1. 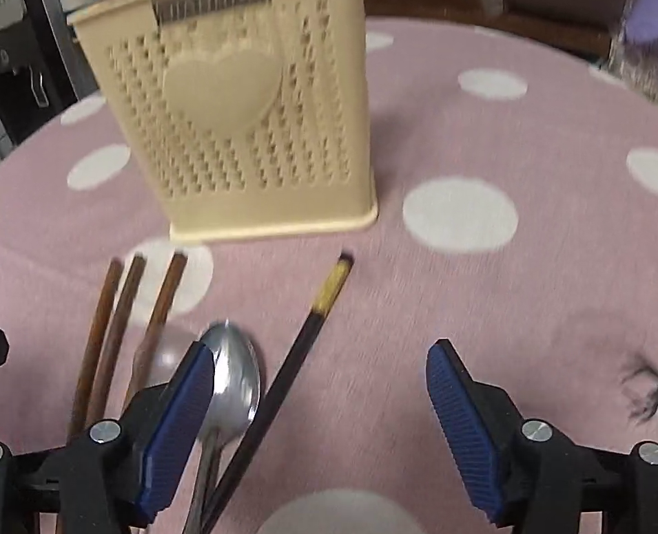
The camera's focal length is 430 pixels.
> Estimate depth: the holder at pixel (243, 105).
7.5 inches
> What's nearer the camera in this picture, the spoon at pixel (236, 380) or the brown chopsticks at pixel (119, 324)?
the spoon
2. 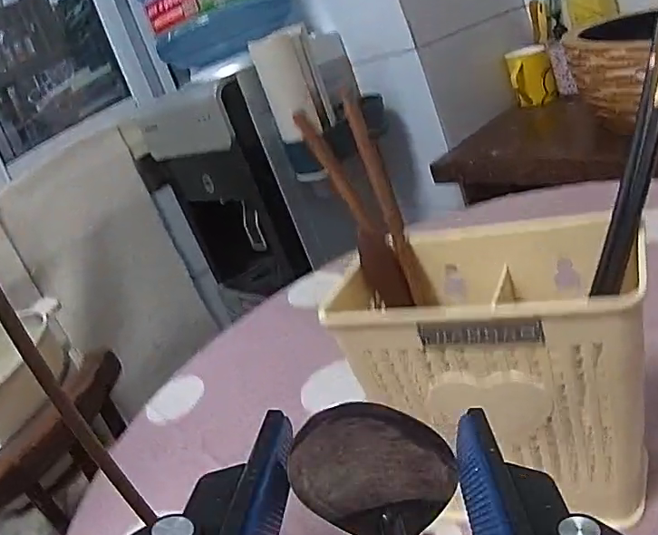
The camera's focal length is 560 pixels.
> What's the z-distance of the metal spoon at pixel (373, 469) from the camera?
4.5 inches
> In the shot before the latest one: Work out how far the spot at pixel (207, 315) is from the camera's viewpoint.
8.7 inches
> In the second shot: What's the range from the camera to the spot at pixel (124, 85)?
43.8 inches
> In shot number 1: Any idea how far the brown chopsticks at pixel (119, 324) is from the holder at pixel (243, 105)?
5.4 inches
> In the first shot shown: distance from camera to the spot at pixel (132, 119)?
7.6 inches
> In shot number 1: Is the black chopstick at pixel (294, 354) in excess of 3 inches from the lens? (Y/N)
Y
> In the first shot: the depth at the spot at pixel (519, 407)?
6.5 inches
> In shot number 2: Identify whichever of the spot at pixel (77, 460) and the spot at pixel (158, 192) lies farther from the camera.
the spot at pixel (158, 192)
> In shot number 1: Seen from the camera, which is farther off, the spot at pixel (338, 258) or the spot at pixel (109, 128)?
the spot at pixel (109, 128)
